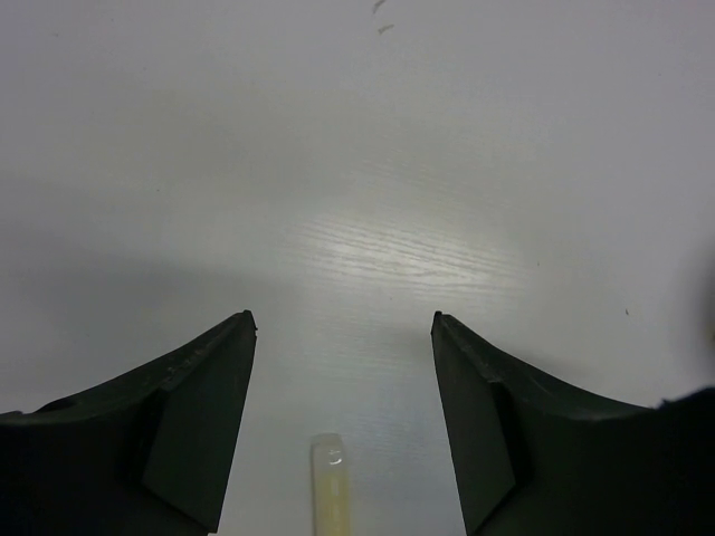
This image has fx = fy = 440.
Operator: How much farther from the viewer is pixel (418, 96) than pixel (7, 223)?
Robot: 5.6 cm
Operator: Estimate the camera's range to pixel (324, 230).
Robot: 30.4 cm
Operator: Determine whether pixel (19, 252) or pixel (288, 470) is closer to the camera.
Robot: pixel (19, 252)
